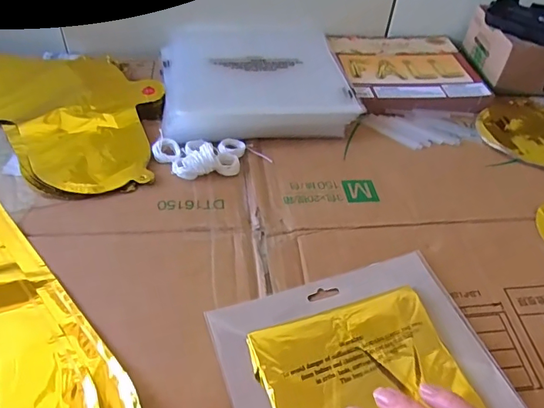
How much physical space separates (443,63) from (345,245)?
377 mm

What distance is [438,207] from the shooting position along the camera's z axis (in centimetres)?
46.5

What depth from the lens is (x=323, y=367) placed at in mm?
337

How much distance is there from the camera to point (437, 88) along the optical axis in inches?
23.61

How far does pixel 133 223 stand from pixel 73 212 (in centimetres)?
5.9

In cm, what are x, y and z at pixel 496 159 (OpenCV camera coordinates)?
(25.5, -5.0, 52.4)

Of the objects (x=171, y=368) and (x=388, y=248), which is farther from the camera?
(x=388, y=248)

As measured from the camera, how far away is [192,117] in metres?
0.519

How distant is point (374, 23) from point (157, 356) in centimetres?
59.4

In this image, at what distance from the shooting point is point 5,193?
444 mm

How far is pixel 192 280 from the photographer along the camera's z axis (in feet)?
1.278

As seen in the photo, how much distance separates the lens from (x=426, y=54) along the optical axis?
669mm

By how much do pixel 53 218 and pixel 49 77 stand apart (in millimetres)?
249

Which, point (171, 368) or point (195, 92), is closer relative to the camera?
point (171, 368)

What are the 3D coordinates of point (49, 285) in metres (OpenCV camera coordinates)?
(-0.181, 0.066, 0.376)

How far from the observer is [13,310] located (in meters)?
0.361

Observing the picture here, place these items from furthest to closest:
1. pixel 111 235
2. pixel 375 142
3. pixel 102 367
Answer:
pixel 375 142, pixel 111 235, pixel 102 367

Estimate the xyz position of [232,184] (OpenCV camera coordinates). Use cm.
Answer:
(-4.1, -2.0, 47.5)

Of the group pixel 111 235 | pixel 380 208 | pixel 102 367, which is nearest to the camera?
pixel 102 367

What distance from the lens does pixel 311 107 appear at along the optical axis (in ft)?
1.817

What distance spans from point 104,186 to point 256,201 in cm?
15.0

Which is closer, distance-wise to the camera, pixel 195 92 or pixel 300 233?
pixel 300 233

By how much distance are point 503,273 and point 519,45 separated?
1.067 feet
